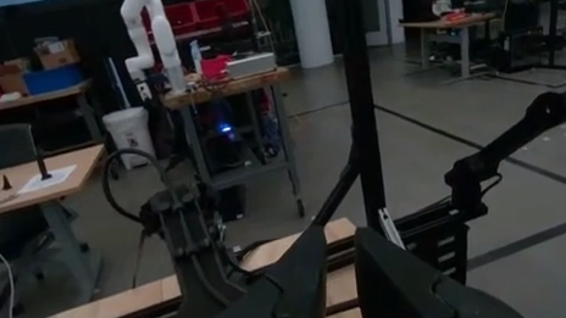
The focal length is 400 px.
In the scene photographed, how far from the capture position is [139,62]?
2.61 m

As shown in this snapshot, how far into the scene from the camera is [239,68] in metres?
2.87

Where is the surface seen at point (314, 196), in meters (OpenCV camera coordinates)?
(0.263, 0.317, 3.283)

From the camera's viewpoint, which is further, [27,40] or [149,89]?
[27,40]

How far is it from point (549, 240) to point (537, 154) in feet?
4.46

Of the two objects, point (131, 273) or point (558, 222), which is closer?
point (558, 222)

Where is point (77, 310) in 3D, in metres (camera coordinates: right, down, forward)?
(-0.469, 0.347, 0.907)

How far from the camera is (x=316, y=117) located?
5.43 meters

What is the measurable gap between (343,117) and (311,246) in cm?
524.7

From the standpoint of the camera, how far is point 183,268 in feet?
1.20

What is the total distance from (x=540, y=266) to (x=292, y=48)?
205.42 inches

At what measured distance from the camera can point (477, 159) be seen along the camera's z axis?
87.7 centimetres

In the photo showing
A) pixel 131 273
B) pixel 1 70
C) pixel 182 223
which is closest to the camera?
pixel 182 223

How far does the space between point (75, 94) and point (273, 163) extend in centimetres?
346.1

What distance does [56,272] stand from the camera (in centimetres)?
287.8

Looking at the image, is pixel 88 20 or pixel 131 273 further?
pixel 88 20

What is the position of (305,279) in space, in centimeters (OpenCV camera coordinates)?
(0.4, 2.3, 7.3)

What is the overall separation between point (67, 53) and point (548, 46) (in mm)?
6753

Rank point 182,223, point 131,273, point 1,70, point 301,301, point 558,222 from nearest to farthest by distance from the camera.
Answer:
1. point 301,301
2. point 182,223
3. point 558,222
4. point 131,273
5. point 1,70

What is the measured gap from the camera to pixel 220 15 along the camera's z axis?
5.54 m

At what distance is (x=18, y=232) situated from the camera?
255.2 centimetres

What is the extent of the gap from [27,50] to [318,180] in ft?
14.09

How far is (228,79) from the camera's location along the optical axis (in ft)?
9.43
